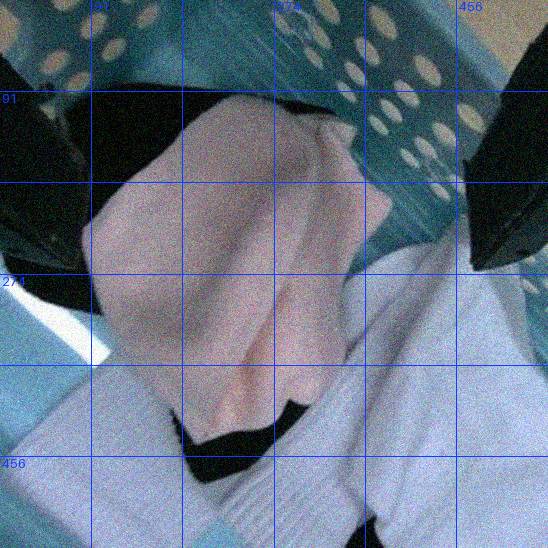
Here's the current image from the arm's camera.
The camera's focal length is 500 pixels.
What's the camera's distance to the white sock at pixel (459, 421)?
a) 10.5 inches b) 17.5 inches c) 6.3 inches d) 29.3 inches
c) 6.3 inches
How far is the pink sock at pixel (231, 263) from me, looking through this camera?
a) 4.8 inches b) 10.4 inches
a) 4.8 inches
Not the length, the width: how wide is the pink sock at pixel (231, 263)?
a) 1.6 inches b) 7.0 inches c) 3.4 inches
c) 3.4 inches
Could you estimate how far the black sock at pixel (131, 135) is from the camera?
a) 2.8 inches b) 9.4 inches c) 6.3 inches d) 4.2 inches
c) 6.3 inches
